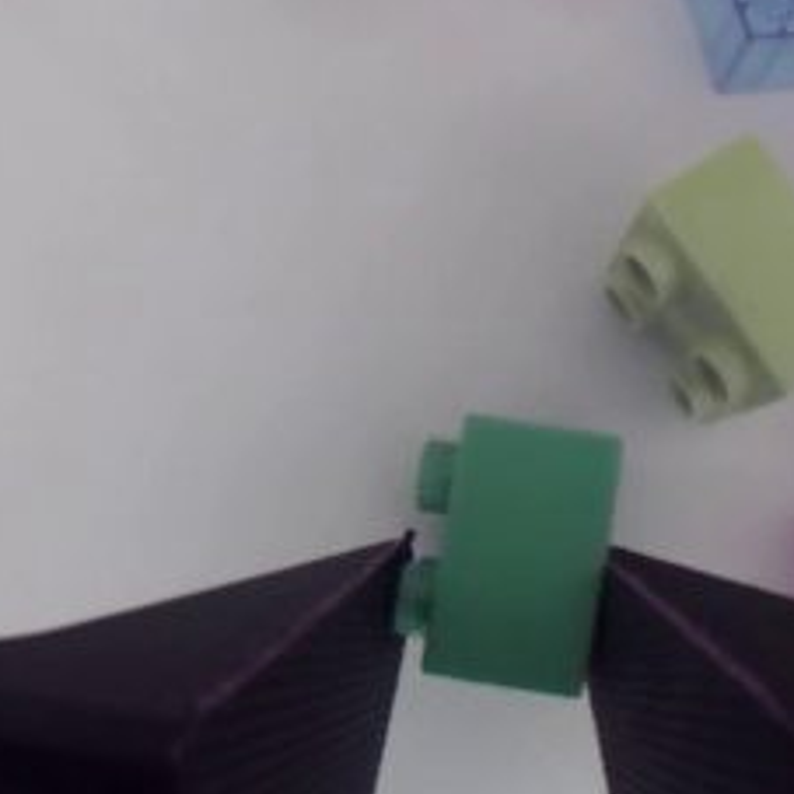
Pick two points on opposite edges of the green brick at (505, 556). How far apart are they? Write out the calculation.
Real size ≈ 3.2 cm
Edge pixels: (485, 682), (527, 423)
Size in pixels = √((527 − 485)² + (682 − 423)²) = 262 px
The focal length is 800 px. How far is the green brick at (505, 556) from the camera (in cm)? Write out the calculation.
Distance = focal length × real size ÷ size in pixels = 800 × 3.2 ÷ 262 = 9.8 cm
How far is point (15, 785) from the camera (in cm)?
3.8
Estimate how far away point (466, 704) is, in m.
0.115
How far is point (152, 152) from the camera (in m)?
0.131
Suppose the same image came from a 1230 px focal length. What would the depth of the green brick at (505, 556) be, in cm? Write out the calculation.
Distance = focal length × real size ÷ size in pixels = 1230 × 3.2 ÷ 262 = 15.0 cm
